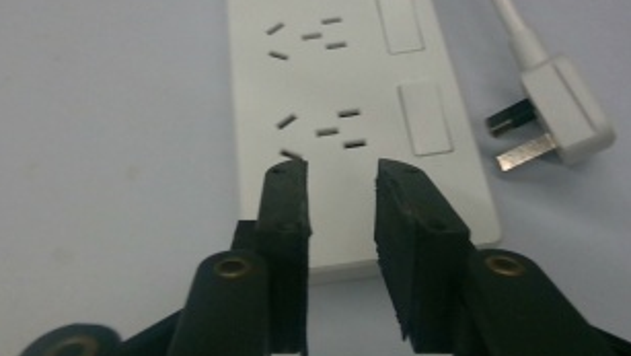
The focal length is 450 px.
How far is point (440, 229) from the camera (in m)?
0.08
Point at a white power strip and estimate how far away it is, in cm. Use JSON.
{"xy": [348, 99], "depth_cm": 16.5}
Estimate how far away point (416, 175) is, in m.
0.10
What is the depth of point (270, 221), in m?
0.08
